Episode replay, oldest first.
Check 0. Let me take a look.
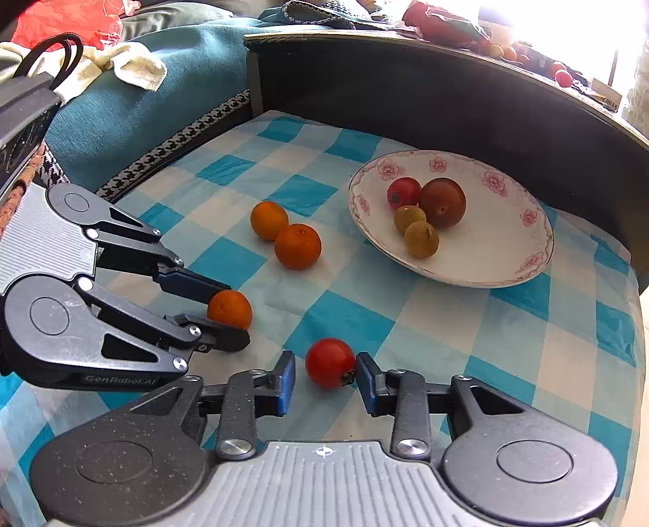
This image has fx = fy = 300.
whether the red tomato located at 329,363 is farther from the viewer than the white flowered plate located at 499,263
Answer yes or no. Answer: no
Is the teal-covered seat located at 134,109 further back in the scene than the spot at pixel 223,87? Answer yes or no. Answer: no
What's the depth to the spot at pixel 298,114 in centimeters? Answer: 38.3 centimetres
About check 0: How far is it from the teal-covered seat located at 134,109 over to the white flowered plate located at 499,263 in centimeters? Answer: 41.3 centimetres
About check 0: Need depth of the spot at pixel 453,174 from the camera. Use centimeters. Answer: 27.1 centimetres
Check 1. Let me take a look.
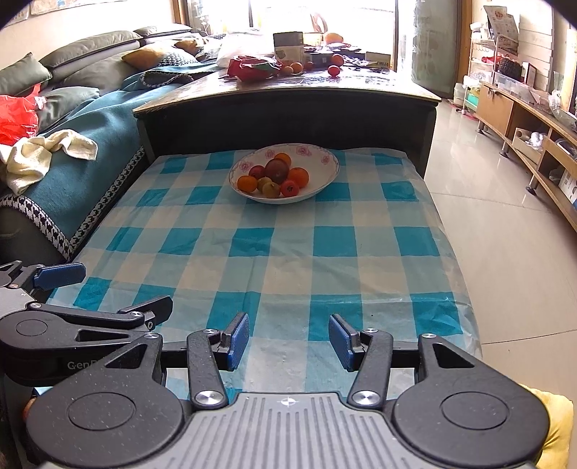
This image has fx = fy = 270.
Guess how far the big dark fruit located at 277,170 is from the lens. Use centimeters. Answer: 40.4 centimetres
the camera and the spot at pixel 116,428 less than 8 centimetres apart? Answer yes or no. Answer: yes
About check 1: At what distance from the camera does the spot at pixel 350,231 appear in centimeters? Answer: 34.5 centimetres
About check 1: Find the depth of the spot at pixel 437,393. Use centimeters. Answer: 5.2 centimetres
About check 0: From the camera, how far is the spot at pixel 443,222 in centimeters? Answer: 22.3 centimetres
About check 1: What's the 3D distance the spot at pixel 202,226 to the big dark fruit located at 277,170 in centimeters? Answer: 14.3 centimetres
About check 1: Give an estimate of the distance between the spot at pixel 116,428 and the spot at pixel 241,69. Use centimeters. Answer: 57.9 centimetres
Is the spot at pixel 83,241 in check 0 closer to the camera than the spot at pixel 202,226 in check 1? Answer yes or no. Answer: yes
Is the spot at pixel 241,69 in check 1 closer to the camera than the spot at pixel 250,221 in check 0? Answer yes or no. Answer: no
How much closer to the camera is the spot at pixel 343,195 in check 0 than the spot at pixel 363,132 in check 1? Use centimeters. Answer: 18.1 centimetres
